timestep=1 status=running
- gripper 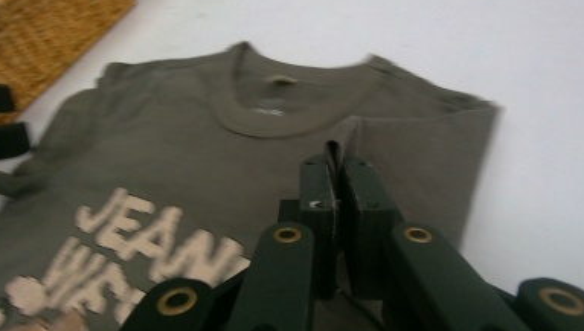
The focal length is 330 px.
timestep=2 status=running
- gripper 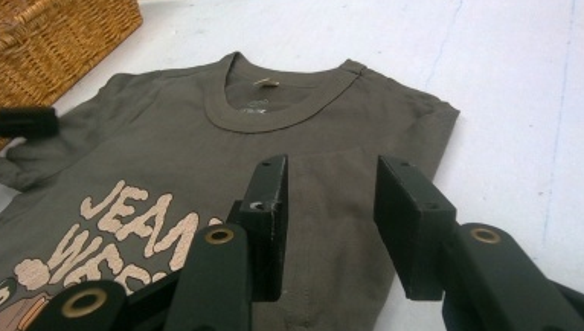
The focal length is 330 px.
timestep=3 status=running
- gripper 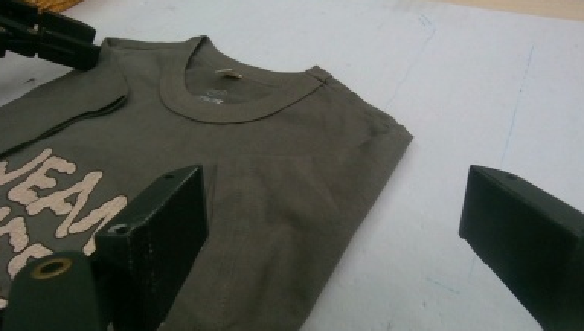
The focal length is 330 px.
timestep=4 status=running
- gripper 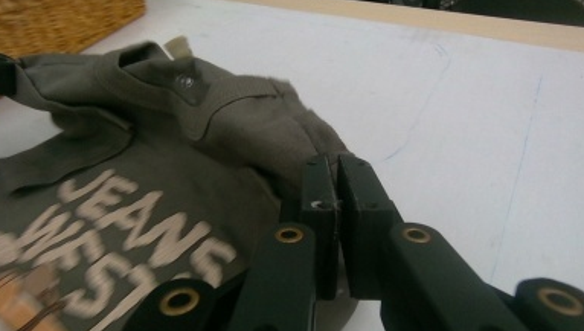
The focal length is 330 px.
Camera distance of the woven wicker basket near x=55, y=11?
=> 369 mm
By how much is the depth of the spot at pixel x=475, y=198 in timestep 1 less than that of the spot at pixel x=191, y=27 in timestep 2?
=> 257 mm
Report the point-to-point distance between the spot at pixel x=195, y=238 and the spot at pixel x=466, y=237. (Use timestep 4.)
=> 156 mm
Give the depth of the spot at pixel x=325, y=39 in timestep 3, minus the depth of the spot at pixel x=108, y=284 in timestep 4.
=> 88 mm
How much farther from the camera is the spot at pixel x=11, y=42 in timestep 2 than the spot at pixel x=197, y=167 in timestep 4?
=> 96 mm
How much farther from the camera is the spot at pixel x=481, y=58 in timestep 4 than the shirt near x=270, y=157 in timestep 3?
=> 88 mm
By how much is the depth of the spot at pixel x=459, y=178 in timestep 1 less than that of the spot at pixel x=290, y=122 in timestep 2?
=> 75 mm
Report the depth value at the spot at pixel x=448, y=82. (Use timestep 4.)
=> 269 mm
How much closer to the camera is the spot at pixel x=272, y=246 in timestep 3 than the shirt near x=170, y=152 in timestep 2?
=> 101 mm
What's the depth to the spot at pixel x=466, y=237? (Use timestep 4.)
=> 179 mm
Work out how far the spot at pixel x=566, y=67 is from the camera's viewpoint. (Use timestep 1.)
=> 173 mm
